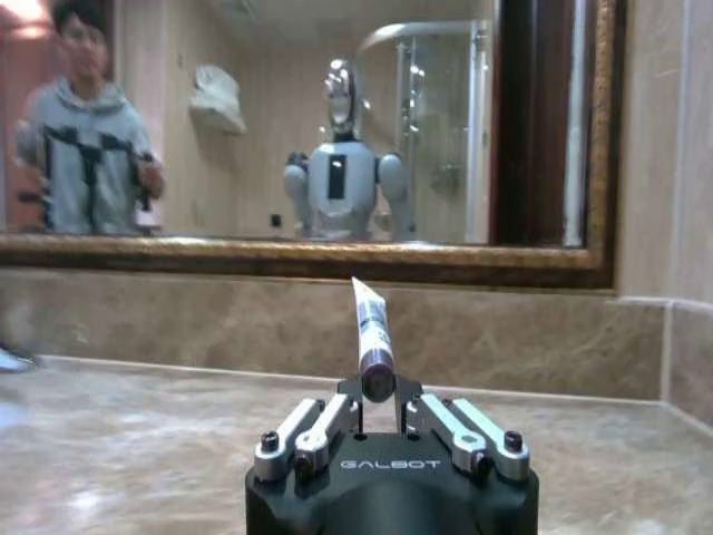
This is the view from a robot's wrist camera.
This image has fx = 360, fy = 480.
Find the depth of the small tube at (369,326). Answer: 9.8 in
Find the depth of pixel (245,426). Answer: 18.1 in
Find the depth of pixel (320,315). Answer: 24.7 in
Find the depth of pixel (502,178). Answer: 65.8 in
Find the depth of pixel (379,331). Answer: 9.6 in
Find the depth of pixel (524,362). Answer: 23.1 in
